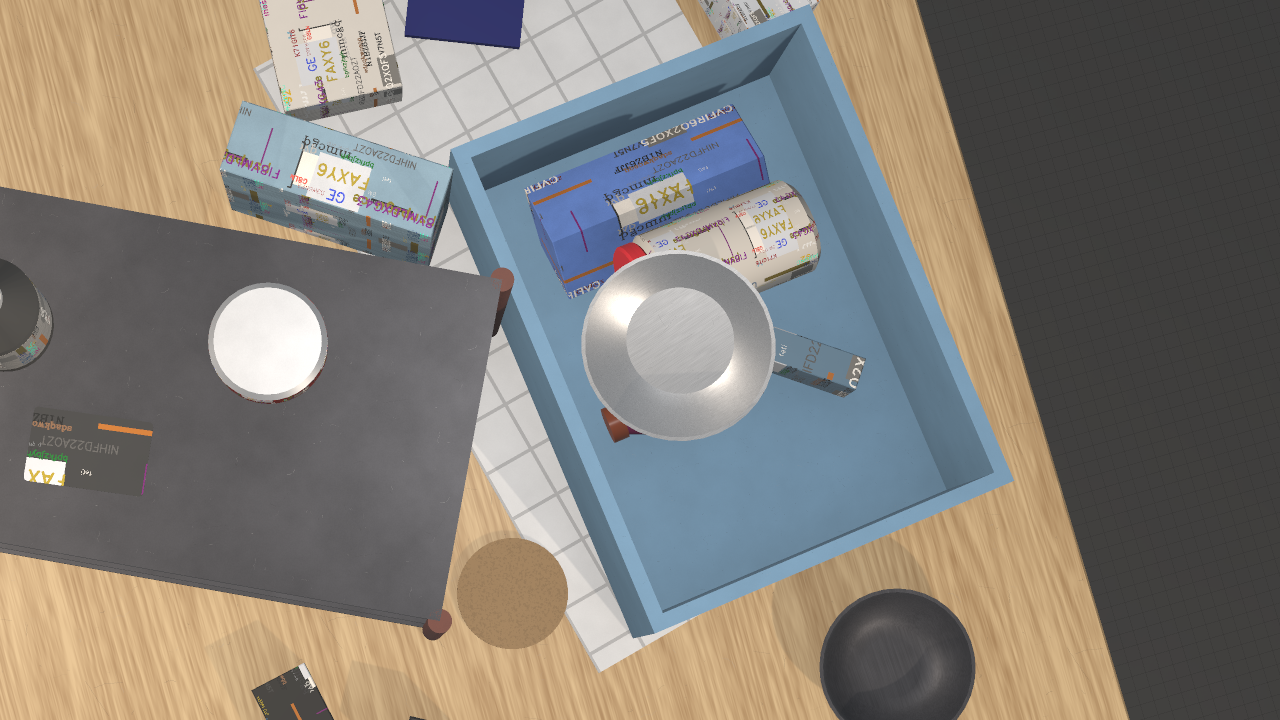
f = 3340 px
The estimated depth of the spot at (713, 635) from the camera is two hundred seventy-five centimetres.
The camera is separated from the box at (641, 193) by two hundred sixty-nine centimetres.
Given the spot at (74, 208) and the spot at (1013, 306), the farther one from the lens is the spot at (1013, 306).
Measured from the camera, the closer of the spot at (382, 265) and the spot at (1045, 390) is the spot at (382, 265).
From where the picture was taken, the can at (268, 343) is about two hundred thirty-nine centimetres away.
The range from the camera to the spot at (523, 156) is two hundred sixty-seven centimetres.
The coaster at (512, 593) appears at a camera distance of two hundred seventy-four centimetres.
The spot at (318, 587) sits two hundred forty-one centimetres from the camera.
